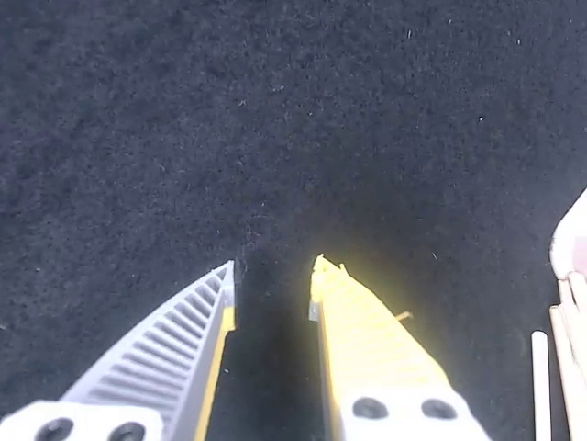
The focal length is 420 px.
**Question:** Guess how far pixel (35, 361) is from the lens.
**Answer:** 12.4 cm

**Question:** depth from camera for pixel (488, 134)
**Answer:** 17.4 cm

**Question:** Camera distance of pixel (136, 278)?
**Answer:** 13.3 cm

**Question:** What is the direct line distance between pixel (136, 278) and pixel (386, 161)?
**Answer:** 9.9 cm

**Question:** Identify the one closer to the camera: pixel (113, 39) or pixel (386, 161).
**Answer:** pixel (113, 39)

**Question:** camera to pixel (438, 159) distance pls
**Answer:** 16.6 cm

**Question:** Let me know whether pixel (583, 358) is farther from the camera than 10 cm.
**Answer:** yes

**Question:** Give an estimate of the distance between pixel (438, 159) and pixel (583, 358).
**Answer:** 11.2 cm

